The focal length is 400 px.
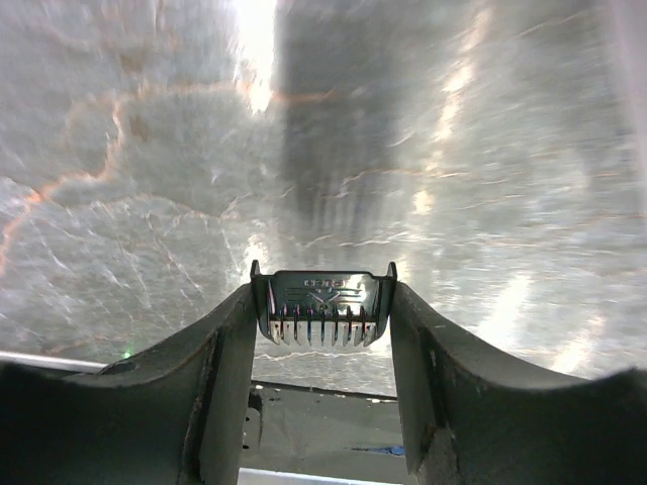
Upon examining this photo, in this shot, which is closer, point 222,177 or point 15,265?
point 222,177

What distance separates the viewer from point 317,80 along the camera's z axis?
13.8 cm

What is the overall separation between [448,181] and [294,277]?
0.073m

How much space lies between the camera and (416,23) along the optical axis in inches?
4.96

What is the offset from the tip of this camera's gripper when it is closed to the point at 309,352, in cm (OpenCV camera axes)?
(-1.0, 4.4, 8.2)

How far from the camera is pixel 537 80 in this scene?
0.441 feet

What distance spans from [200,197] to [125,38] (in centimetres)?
6.3

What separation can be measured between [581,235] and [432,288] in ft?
0.227

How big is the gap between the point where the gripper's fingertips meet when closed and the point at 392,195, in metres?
0.050

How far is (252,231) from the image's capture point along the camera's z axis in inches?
7.08

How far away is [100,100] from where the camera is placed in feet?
0.479

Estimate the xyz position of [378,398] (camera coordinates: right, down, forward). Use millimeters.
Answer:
(32, 100, 256)

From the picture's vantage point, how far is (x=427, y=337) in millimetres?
96

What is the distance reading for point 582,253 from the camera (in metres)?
0.178

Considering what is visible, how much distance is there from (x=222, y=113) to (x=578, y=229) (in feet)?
0.510

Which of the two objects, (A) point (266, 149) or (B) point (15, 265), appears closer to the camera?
(A) point (266, 149)

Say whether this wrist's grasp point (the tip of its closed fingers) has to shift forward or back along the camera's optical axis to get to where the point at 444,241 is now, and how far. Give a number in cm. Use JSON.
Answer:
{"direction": "forward", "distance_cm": 2.9}

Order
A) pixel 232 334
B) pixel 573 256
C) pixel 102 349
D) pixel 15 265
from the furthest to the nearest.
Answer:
pixel 102 349, pixel 15 265, pixel 573 256, pixel 232 334

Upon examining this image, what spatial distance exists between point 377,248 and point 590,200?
90 millimetres

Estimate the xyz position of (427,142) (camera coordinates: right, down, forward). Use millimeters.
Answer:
(37, -38, 150)

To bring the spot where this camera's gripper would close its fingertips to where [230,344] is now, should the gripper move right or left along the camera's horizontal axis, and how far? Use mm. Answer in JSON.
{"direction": "left", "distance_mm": 24}

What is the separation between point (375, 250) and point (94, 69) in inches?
5.15

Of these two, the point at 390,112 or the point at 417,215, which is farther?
the point at 417,215

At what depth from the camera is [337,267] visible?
19.0cm

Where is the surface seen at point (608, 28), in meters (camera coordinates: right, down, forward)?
(0.088, -0.068, 0.124)

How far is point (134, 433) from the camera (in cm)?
5.5

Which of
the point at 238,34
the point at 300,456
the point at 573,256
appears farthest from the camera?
the point at 300,456
